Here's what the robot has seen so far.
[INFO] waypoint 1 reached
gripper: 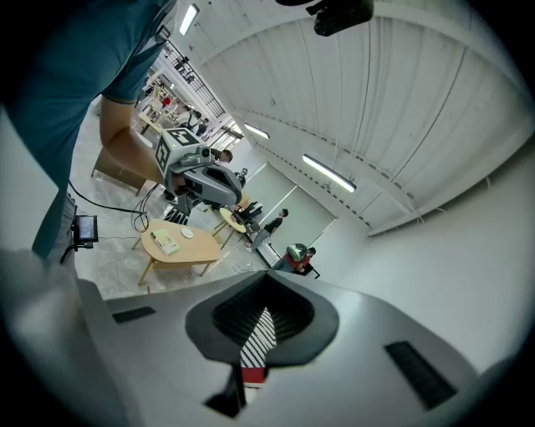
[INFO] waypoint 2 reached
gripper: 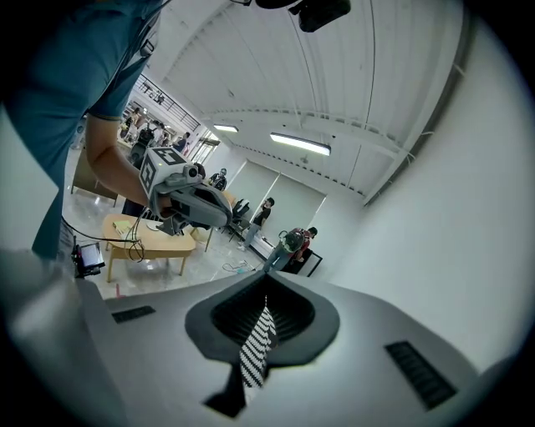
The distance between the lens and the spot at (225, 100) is 2.30 m.
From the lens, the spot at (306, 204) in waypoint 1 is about 3.91 m away.
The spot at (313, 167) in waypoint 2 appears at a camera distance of 3.17 m.
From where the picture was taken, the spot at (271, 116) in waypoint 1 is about 2.62 m away.
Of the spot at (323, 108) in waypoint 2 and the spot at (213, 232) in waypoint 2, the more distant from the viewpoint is the spot at (213, 232) in waypoint 2.
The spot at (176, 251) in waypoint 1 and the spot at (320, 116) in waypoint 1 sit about 2.55 m from each other.
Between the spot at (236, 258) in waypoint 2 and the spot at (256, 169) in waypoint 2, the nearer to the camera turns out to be the spot at (236, 258) in waypoint 2.
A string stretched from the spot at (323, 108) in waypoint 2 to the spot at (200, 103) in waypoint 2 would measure 3.67 m.
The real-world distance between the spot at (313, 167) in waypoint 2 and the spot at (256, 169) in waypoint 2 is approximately 2.15 m.
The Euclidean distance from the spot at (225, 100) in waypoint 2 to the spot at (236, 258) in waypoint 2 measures 3.67 m.
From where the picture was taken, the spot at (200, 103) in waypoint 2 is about 2.85 m away.
